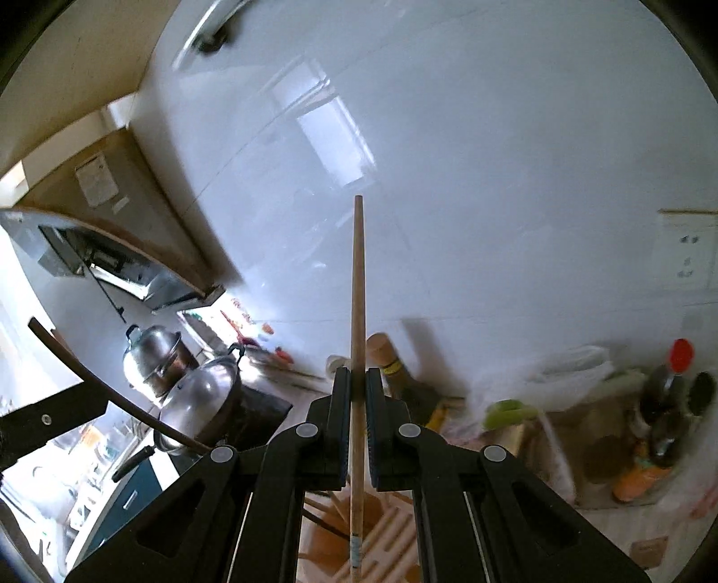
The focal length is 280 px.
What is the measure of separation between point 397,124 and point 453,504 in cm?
25.2

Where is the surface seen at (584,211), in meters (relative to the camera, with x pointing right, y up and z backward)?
(0.189, 0.077, -0.163)

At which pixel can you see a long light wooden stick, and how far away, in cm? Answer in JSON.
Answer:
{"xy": [357, 314], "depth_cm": 13.7}

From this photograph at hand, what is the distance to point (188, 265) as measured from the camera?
0.50 m

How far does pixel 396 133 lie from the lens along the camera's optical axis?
20.7cm

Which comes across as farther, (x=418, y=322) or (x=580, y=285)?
(x=418, y=322)

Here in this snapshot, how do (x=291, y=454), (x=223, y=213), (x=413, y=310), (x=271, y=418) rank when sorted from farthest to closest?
1. (x=271, y=418)
2. (x=223, y=213)
3. (x=413, y=310)
4. (x=291, y=454)

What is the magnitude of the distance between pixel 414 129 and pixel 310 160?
0.396 feet

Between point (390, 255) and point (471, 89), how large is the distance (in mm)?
198

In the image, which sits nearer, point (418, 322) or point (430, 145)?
point (430, 145)

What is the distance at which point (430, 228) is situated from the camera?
0.849ft

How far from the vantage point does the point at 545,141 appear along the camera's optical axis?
148mm

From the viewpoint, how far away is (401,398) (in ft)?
1.27

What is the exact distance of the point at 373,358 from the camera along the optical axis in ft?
1.16

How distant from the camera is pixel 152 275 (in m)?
0.63

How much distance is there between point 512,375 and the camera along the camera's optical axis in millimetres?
323

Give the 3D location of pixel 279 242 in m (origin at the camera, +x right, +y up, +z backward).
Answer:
(-0.113, 0.090, -0.385)

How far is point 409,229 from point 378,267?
72mm
